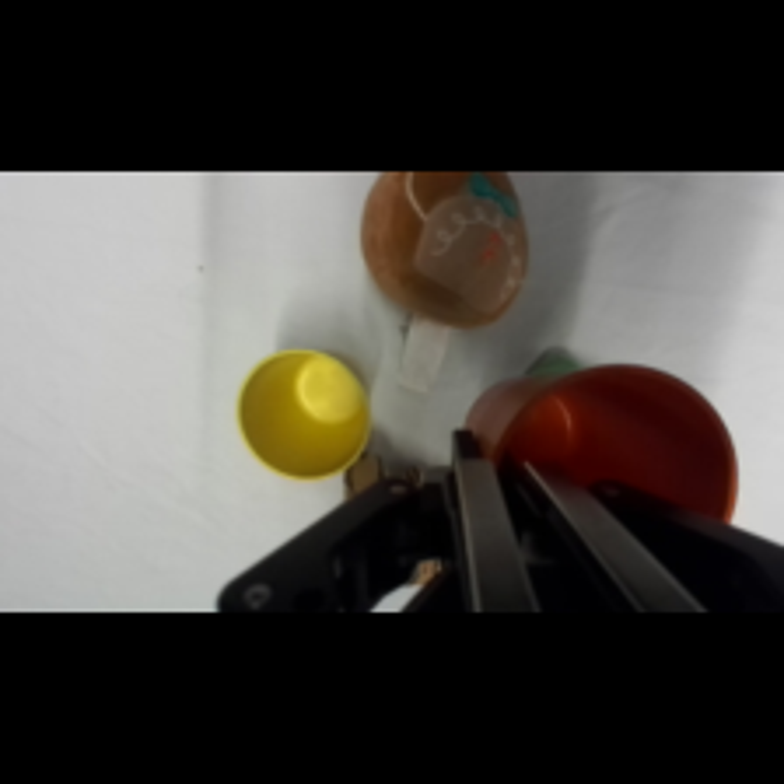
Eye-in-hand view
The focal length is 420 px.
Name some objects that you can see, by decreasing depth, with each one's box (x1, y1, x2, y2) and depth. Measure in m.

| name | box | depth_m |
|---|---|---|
| yellow cup | [238, 350, 371, 480] | 0.315 |
| green object | [525, 350, 584, 378] | 0.292 |
| brown plush toy | [364, 172, 528, 329] | 0.215 |

